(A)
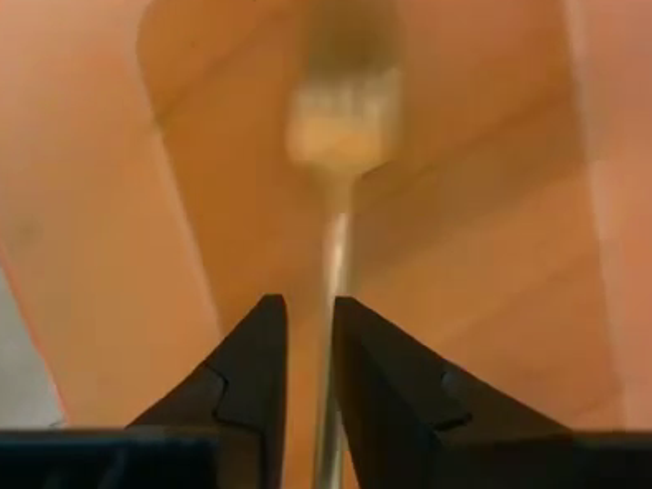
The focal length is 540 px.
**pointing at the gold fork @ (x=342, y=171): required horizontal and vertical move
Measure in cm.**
right 1.2cm and up 1.9cm

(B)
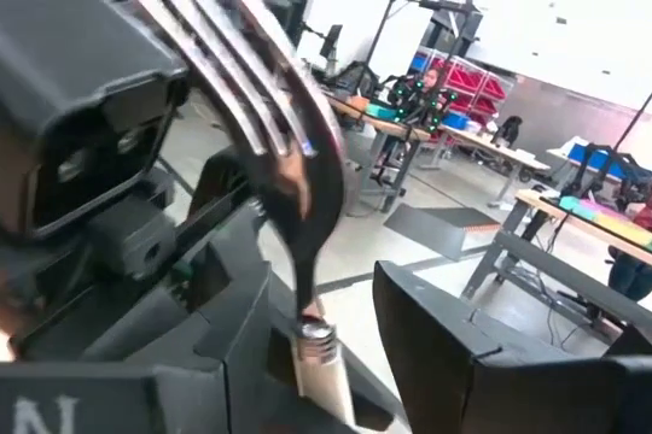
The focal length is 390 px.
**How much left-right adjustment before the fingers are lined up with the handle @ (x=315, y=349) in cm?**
left 0.5cm

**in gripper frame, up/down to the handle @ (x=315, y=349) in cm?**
down 2.3cm

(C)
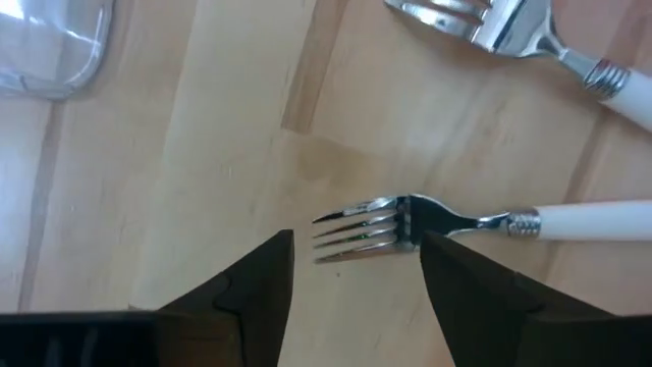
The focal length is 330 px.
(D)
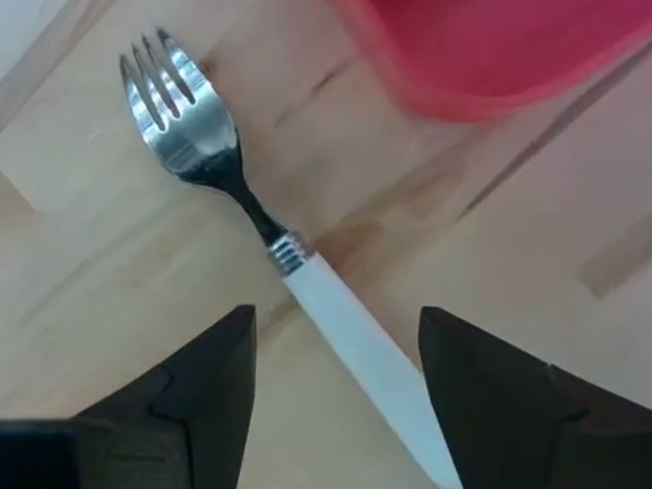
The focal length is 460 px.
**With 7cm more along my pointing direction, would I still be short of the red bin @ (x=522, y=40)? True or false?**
false

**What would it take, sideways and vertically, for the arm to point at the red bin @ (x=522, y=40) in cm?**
right 5.2cm and up 6.5cm

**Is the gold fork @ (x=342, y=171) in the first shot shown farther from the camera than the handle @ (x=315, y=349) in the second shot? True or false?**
true

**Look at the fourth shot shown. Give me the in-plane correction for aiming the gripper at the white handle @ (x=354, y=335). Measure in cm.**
right 0.6cm and down 1.4cm

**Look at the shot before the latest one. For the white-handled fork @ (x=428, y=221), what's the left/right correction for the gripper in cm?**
right 2.9cm

